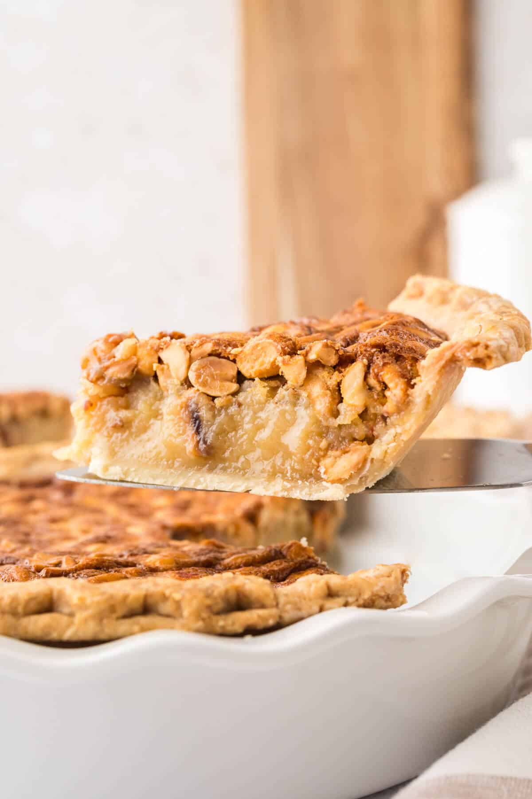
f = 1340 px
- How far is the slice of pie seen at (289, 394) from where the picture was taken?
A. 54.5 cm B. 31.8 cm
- B
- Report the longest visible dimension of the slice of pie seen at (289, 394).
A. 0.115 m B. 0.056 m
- A
